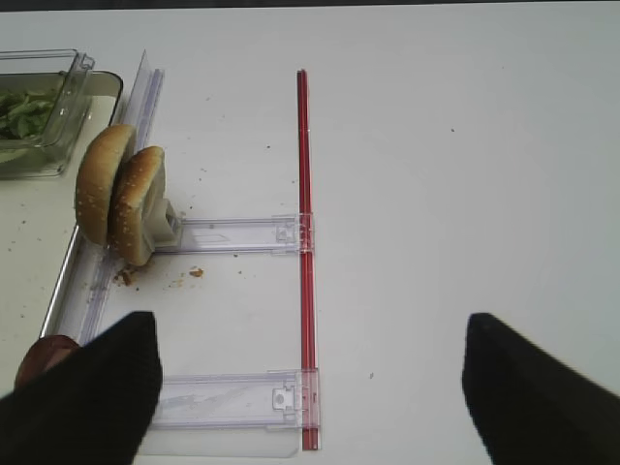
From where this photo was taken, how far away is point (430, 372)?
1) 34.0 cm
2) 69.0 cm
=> 1
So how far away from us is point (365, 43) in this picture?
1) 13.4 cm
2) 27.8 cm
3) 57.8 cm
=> 3
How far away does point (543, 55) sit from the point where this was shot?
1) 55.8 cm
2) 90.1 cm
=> 1
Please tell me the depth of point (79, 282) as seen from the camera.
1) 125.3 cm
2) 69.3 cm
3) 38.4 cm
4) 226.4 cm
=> 3
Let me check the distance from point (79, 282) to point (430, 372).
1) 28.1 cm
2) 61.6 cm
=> 1
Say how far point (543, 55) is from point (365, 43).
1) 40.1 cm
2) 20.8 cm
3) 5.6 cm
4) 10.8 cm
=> 2
